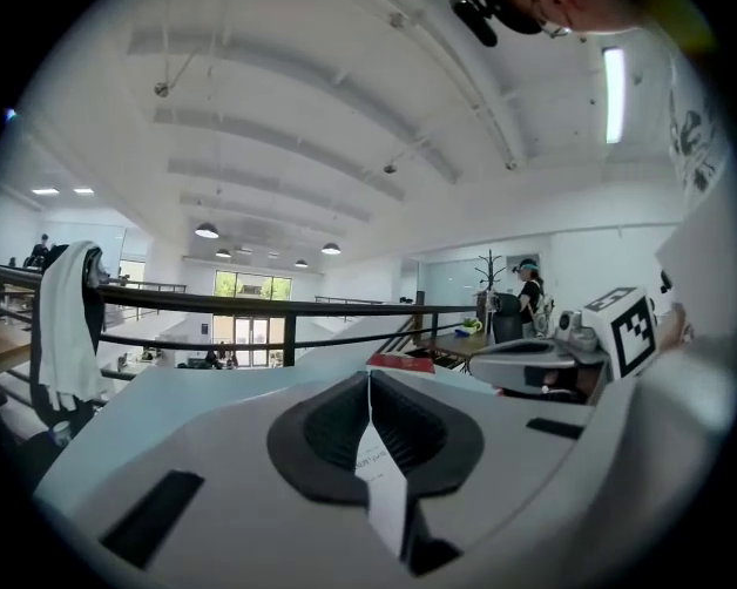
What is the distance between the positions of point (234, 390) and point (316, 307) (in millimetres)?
571

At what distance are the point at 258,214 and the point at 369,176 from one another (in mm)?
3193

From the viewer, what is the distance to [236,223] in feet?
14.453

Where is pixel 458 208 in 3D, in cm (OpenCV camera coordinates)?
(186.2, -178.0, 319.5)

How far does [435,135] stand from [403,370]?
3348 mm

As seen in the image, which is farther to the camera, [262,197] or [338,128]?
[262,197]

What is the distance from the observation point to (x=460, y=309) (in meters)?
2.082

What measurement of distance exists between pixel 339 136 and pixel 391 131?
3.133 ft

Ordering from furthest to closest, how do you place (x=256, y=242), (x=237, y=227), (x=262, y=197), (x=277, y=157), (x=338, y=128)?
(x=256, y=242)
(x=237, y=227)
(x=262, y=197)
(x=277, y=157)
(x=338, y=128)

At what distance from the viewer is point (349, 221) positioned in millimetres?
5259

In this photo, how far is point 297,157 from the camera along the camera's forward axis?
274.6 centimetres

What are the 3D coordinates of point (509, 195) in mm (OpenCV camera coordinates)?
(2531, -1754, 2383)

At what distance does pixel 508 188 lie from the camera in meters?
2.384

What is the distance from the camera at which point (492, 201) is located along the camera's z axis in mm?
2649

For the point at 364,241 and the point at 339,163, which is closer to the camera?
the point at 339,163

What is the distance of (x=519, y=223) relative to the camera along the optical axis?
230.1 cm

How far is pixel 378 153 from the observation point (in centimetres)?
275.1

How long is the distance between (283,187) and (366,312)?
4.136 meters

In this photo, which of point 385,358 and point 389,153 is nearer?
point 385,358

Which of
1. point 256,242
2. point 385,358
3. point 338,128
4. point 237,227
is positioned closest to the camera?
point 385,358

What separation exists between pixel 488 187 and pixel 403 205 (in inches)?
87.32

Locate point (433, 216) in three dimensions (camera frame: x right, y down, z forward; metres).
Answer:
(1.480, -1.769, 3.664)

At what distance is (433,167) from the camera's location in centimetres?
266.7
